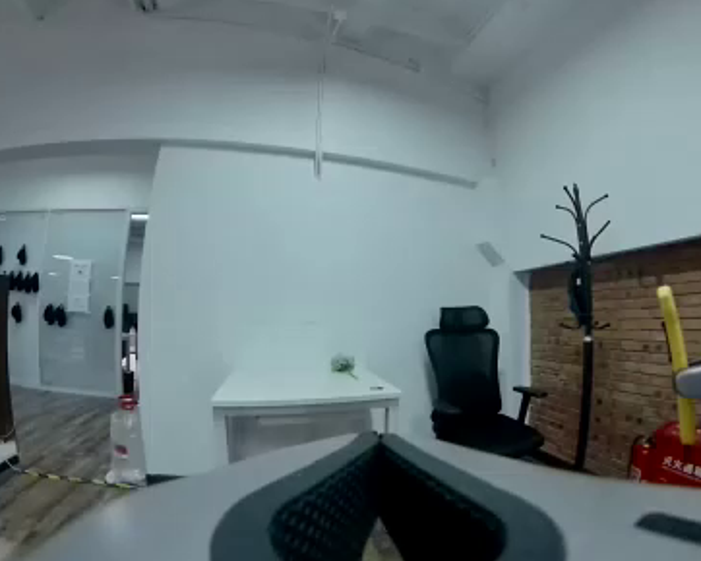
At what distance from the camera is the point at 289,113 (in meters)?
1.861

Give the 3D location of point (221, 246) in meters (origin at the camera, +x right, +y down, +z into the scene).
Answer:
(-0.782, -0.207, 1.718)

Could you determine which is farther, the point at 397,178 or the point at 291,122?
the point at 397,178

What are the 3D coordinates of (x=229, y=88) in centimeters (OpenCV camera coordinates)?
(-85.8, -133.7, 178.2)

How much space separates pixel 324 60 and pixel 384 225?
1389 mm

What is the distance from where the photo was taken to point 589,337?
1.135 metres

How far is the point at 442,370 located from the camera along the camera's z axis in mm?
1731

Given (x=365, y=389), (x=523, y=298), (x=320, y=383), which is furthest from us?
(x=523, y=298)

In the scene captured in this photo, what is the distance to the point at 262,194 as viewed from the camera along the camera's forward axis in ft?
5.943

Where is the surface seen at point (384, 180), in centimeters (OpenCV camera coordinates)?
(23.5, -71.6, 202.6)

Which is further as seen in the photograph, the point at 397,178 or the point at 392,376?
the point at 397,178

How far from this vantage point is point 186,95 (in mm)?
1705

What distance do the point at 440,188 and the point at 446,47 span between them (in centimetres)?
127.7

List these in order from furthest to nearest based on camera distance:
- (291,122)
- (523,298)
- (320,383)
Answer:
(523,298), (291,122), (320,383)

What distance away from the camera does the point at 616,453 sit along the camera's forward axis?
3.861 ft

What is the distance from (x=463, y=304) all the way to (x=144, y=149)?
2.522 meters

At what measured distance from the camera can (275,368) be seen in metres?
1.708

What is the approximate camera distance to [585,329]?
1152mm

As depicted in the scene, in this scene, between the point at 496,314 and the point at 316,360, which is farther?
the point at 496,314

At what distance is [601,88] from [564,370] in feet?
6.130

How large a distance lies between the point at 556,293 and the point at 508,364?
633mm

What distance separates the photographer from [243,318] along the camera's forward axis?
170.0cm

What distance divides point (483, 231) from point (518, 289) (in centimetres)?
52.3
